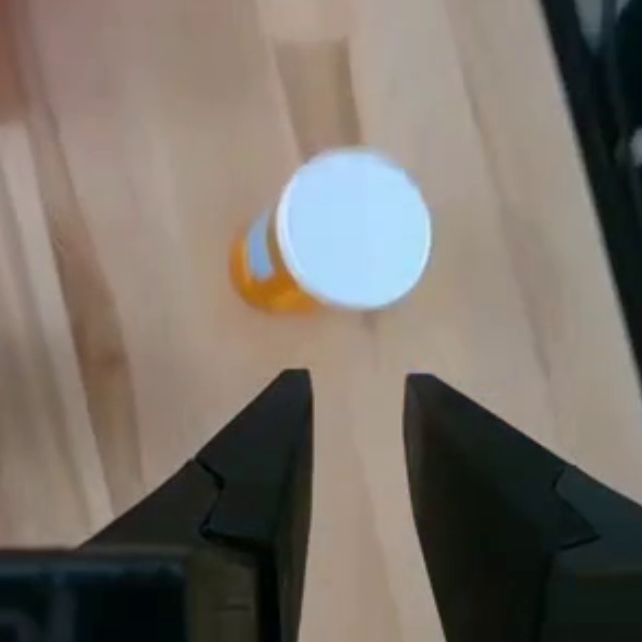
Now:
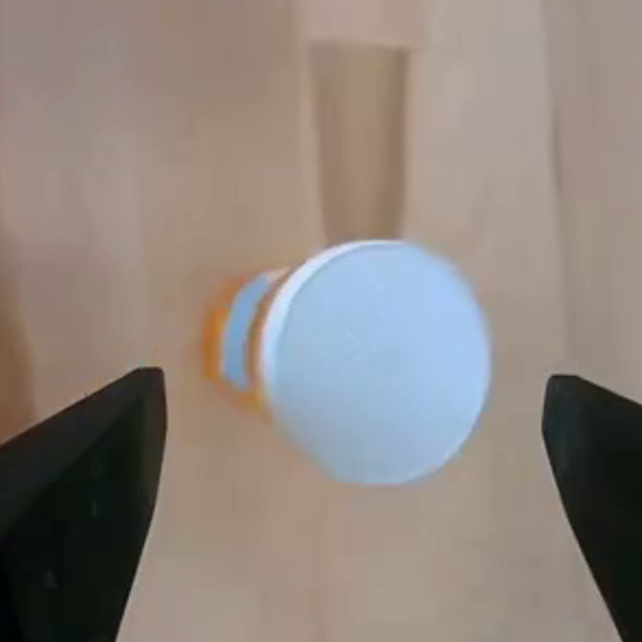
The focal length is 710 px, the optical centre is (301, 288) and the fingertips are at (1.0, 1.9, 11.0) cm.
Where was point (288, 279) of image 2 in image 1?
[283, 194]
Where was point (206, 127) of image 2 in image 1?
[208, 116]
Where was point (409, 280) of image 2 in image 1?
[364, 180]
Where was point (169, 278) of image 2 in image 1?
[199, 225]
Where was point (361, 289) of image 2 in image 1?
[333, 185]
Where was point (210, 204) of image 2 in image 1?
[219, 169]
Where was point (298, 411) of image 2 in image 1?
[307, 268]
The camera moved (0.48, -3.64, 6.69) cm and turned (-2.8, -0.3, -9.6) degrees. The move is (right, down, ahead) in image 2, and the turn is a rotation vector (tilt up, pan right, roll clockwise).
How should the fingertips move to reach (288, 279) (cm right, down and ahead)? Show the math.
Match in image 1: (283, 194)
Lens distortion: small
With the camera's turn undone = (283, 194) rotated by (2.8, 0.3, 9.6) degrees = (306, 157)
Shift in y = 157 - 279 = -122 px
Pixels from centre = 157 - 288 = -131 px
Depth = (focal length · move down - pixels from centre · move ahead) / shift = (710 · (-3.64) - (-131) · 6.69) / (-122) = (-2584.4 - (-876.39)) / (-122) = -1708.01 / (-122) = 14.0 cm
Right of the camera = (x - centre x) · depth / focal length = (288 - 301) · 14.0 / 710 = -0.3 cm
Down from the camera = (y - centre y) · depth / focal length = (279 - 288) · 14.0 / 710 = -0.2 cm
From the fingertips = (right, down, depth) - fingertips = (-0.3, -0.2, 14.0) - (1.0, 1.9, 11.0) = (-1.3, -2.1, 3.0) cm
Between the fingers? no
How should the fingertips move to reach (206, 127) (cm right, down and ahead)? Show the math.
Match in image 1: (208, 116)
Lens distortion: small
With the camera's turn undone = (208, 116) rotated by (2.8, 0.3, 9.6) degrees = (244, 66)
Shift in y = 66 - 127 = -61 px
Pixels from centre = 66 - 288 = -222 px
Depth = (focal length · move down - pixels from centre · move ahead) / shift = (710 · (-3.64) - (-222) · 6.69) / (-61) = (-2584.4 - (-1485.18)) / (-61) = -1099.22 / (-61) = 18.0 cm
Right of the camera = (x - centre x) · depth / focal length = (206 - 301) · 18.0 / 710 = -2.4 cm
Down from the camera = (y - centre y) · depth / focal length = (127 - 288) · 18.0 / 710 = -4.1 cm
From the fingertips = (right, down, depth) - fingertips = (-2.4, -4.1, 18.0) - (1.0, 1.9, 11.0) = (-3.4, -6.0, 7.0) cm
Between the fingers? no
